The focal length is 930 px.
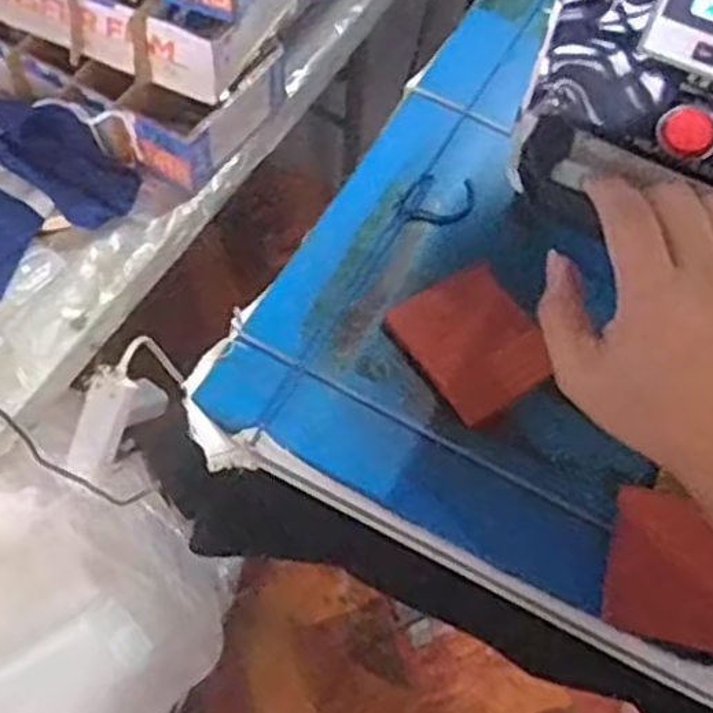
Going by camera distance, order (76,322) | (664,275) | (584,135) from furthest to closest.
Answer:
(76,322), (584,135), (664,275)

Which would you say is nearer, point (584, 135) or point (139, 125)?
point (584, 135)

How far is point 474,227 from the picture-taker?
645 mm

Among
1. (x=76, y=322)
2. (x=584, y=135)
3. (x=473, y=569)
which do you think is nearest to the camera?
(x=584, y=135)

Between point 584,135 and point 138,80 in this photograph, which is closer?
point 584,135

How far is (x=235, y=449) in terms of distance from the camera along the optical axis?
576 mm

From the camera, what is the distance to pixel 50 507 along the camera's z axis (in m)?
1.070

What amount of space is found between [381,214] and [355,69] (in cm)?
79.8

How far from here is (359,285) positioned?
620 mm

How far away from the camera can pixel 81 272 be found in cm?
83.6

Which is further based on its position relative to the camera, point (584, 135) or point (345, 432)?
point (345, 432)

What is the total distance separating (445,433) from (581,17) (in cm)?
26.4

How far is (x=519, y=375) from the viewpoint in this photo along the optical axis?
0.568 metres

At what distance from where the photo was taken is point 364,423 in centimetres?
57.5

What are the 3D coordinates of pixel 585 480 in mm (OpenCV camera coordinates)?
(134, 69, 550)

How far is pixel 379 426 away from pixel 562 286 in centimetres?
18.2

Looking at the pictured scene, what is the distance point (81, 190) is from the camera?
84.5 cm

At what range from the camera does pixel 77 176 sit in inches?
33.45

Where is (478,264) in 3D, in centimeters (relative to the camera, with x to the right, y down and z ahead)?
(8.4, -6.5, 63.2)

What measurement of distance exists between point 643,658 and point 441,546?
0.126 metres

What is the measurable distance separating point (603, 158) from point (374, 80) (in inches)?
38.00

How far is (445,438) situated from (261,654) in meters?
0.974

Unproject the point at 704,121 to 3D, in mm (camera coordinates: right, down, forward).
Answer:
(153, -105, 399)
